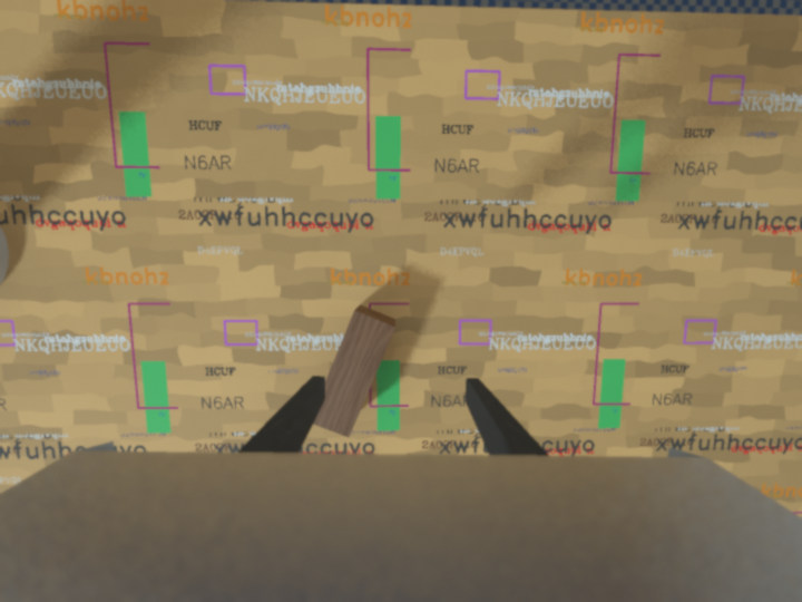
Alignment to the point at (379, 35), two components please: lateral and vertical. 0.012 m to the left; 0.223 m up
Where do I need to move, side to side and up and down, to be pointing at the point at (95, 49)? 0.219 m to the left; 0.209 m up
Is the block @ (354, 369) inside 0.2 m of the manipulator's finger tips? yes
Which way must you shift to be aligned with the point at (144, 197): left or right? left
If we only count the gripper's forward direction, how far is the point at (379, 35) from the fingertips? 0.118 m
